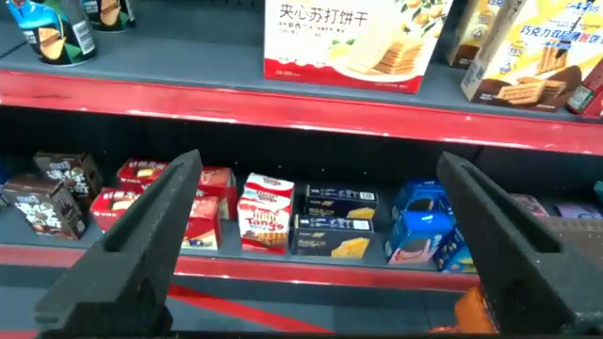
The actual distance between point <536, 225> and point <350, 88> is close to 34 cm.
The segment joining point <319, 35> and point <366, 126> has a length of 13 cm.
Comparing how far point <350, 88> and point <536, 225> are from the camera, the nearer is point <536, 225>.
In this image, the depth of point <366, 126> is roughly 40 cm.
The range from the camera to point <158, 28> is 48 cm.
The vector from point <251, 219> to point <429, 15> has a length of 48 cm.
